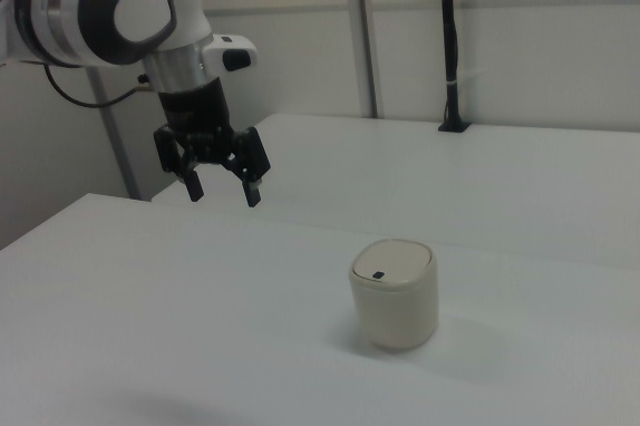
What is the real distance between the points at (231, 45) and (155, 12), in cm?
11.4
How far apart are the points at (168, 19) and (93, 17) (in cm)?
8.3
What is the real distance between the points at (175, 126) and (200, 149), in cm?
5.0
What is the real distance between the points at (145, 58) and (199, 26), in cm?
7.0
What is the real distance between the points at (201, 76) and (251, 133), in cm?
9.1
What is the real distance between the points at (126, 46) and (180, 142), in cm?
20.0
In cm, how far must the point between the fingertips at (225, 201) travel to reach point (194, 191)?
4.6
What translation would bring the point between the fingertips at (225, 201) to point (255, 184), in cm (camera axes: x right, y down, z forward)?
4.6, -1.8, -3.6
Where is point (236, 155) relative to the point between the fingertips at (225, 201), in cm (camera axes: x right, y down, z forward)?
2.2, -5.4, -4.1
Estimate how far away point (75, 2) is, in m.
0.640
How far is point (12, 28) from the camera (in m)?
0.690
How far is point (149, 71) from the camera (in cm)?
76.9
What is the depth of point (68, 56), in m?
0.687
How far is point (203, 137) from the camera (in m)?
0.839
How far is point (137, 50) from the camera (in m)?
0.682
